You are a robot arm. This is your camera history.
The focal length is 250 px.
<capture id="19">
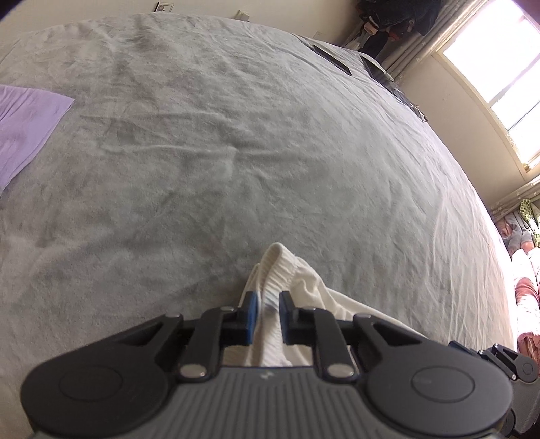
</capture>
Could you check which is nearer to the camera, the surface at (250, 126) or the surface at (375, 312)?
Looking at the surface at (250, 126) and the surface at (375, 312), the camera sits closer to the surface at (375, 312).

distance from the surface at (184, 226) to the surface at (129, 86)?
Measured in 3D, the distance from the surface at (184, 226) to the surface at (129, 86) is 19.5 centimeters.

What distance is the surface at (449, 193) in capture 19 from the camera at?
The range from the camera to the surface at (449, 193) in capture 19 is 60.4 centimeters.

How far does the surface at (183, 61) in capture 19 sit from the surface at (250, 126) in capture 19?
In the real scene, the surface at (250, 126) in capture 19 and the surface at (183, 61) in capture 19 are separated by 15.4 centimeters, point to point.

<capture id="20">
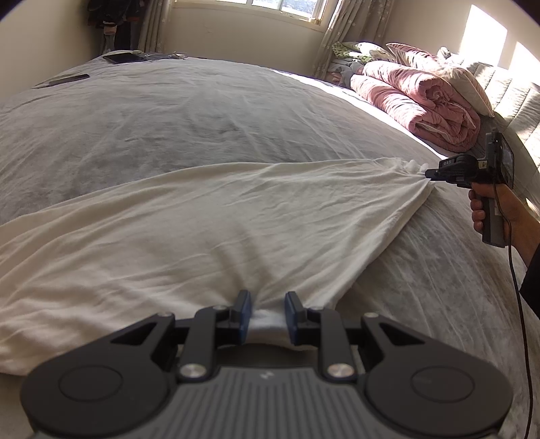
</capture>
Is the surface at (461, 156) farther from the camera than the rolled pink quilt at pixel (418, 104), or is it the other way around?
Given the surface at (461, 156) and the rolled pink quilt at pixel (418, 104), the farther one from the lens is the rolled pink quilt at pixel (418, 104).

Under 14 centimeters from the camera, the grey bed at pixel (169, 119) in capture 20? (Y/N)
N

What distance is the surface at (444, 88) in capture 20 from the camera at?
The camera's distance to the surface at (444, 88) in capture 20 comes out to 73.6 centimeters.

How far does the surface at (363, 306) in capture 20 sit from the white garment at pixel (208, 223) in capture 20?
The distance separating the white garment at pixel (208, 223) in capture 20 and the surface at (363, 306) in capture 20 is roughly 13.6 centimeters.

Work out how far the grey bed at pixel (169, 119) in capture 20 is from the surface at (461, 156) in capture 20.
A straight line from the grey bed at pixel (169, 119) in capture 20 to the surface at (461, 156) in capture 20 would be 46.7 centimeters long.

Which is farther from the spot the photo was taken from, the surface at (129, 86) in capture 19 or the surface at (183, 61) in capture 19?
Between the surface at (129, 86) in capture 19 and the surface at (183, 61) in capture 19, the greater distance from the camera belongs to the surface at (183, 61) in capture 19.

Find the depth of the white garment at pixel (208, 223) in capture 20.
The white garment at pixel (208, 223) in capture 20 is at a depth of 19.4 centimeters.

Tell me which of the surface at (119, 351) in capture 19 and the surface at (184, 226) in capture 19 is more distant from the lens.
Of the surface at (119, 351) in capture 19 and the surface at (184, 226) in capture 19, the camera is farther from the surface at (184, 226) in capture 19.

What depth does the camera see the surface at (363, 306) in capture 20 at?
The surface at (363, 306) in capture 20 lies at roughly 17.9 centimeters from the camera.

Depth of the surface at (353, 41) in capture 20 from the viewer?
The scene depth at the surface at (353, 41) in capture 20 is 168.5 centimeters.

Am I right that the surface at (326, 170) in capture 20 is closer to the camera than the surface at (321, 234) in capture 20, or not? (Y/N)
N

